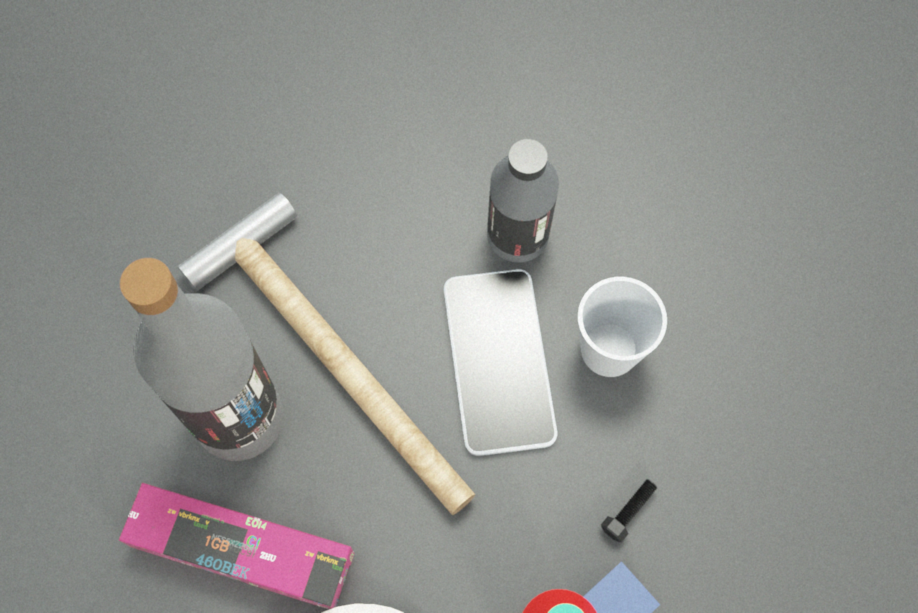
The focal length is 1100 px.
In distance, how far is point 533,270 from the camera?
0.979 meters

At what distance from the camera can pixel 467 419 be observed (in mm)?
922

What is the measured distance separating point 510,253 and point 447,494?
22.1 centimetres

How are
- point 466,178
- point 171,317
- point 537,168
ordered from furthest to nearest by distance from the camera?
1. point 466,178
2. point 537,168
3. point 171,317

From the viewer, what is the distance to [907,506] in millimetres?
906

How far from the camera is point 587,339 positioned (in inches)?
34.38

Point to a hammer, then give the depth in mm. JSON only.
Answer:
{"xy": [323, 341], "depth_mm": 928}

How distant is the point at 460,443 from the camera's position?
3.027 ft

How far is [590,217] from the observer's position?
0.998 metres

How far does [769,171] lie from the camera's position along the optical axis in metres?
1.015

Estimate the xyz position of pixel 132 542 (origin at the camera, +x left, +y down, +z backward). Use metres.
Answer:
(0.254, 0.183, -0.857)

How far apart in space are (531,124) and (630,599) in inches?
17.40

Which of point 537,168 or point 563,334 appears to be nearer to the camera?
point 537,168

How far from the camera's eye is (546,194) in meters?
0.884

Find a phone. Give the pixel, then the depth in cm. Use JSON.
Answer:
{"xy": [499, 363], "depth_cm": 93.9}

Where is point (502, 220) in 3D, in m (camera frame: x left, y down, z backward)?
(-0.036, -0.072, -0.914)

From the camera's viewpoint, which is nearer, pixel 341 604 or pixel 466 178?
pixel 341 604

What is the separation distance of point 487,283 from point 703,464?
9.40 inches

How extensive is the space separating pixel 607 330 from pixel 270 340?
0.291 metres
